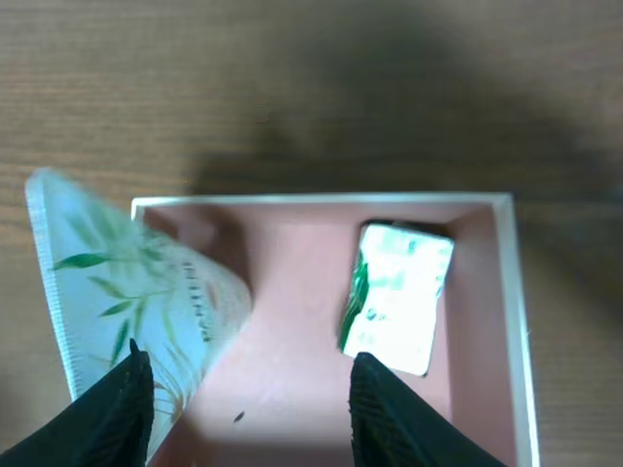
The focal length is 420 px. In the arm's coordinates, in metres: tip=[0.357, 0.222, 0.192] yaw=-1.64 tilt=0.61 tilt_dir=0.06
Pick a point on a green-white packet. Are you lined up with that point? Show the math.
Green-white packet: at (139, 289)
Going straight down, the gripper lands at: (279, 332)
Gap right in the picture ~ -0.036 m
Gap up in the picture ~ 0.023 m
Picture right, in the arm's axes = (cos(yaw), sin(yaw)) = (cos(-1.64), sin(-1.64)) = (-0.069, -0.998)
Picture up, in the arm's axes = (-sin(yaw), cos(yaw)) = (0.998, -0.069)
Move = gap right * picture right + gap up * picture up = -0.036 * (-0.069, -0.998) + 0.023 * (0.998, -0.069) = (0.025, 0.034) m
Target = tip + move = (0.357, 0.222) + (0.025, 0.034) = (0.382, 0.256) m
Length of the move = sqrt(0.025**2 + 0.034**2) = 0.042 m
Lined up (within 0.02 m)? 0.042 >= 0.02, so no
